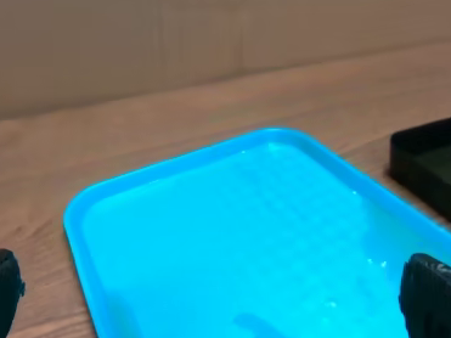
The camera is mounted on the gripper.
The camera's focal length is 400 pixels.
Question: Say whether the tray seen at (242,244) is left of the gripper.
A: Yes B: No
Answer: B

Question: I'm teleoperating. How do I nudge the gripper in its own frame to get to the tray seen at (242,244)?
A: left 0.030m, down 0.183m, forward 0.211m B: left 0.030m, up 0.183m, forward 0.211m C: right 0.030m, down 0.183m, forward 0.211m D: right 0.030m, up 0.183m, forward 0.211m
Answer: C

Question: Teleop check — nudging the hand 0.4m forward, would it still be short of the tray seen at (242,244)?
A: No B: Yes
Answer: A

